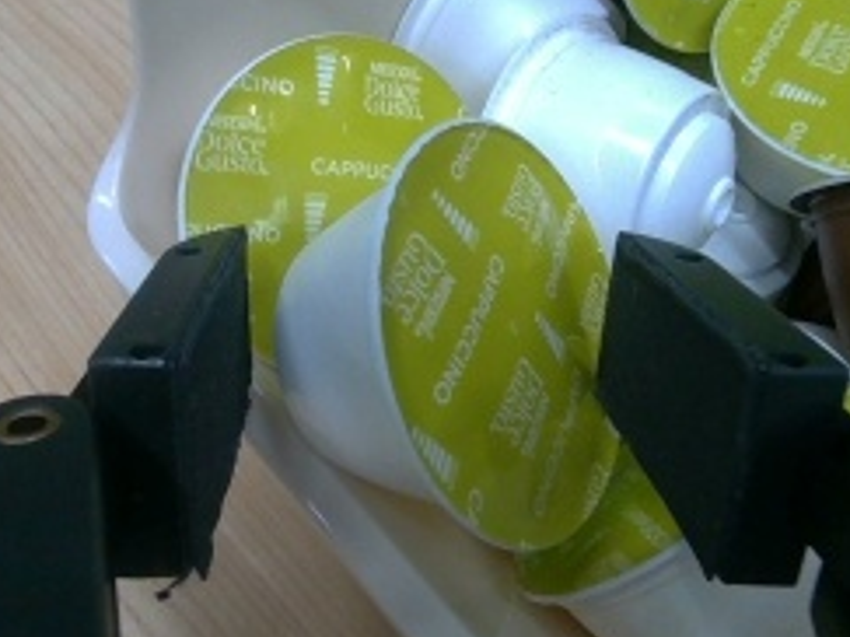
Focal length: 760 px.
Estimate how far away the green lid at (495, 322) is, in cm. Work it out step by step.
True size: about 4.7 cm
Edge pixels: (484, 122), (509, 545)
Apparent size = sqrt((509 - 484)^2 + (545 - 122)^2) = 424 px
Distance from the camera = focal length * true size / apparent size = 760 * 4.7 / 424 = 8.4 cm
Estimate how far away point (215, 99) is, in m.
0.113
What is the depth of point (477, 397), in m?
0.081
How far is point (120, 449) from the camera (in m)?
0.068
